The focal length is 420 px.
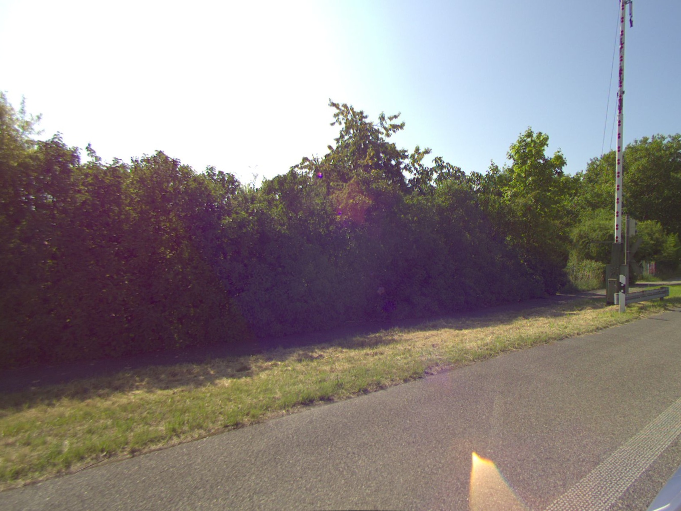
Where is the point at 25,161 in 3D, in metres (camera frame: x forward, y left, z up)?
(7.96, 5.73, 1.65)

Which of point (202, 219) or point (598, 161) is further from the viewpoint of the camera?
point (598, 161)

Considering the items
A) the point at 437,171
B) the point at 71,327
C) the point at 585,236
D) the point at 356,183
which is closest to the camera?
the point at 71,327

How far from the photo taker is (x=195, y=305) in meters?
8.53

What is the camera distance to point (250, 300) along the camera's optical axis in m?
9.12

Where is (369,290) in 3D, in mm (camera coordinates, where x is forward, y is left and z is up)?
(11939, -823, -945)

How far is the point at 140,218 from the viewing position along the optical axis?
832cm

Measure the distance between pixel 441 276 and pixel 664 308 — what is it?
6.29 metres

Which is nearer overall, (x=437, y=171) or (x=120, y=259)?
(x=120, y=259)

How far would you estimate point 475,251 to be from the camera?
16517mm

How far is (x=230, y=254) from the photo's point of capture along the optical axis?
386 inches

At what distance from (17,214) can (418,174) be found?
13.5 metres

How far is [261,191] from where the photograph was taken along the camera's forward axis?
1303 cm

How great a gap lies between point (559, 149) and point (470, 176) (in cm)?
403

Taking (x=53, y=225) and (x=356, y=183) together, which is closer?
(x=53, y=225)

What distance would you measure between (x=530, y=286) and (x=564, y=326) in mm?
9403

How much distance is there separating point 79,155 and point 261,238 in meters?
3.96

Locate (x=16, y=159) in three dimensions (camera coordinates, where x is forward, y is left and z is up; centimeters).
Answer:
(829, 613, 176)

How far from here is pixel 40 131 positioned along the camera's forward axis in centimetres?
864

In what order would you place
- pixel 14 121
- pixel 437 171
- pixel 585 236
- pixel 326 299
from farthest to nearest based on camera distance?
pixel 585 236 > pixel 437 171 > pixel 326 299 > pixel 14 121

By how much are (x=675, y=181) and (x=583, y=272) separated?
38.0 metres

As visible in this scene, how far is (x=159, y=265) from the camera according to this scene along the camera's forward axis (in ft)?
28.5

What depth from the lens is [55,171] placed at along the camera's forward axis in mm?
8103
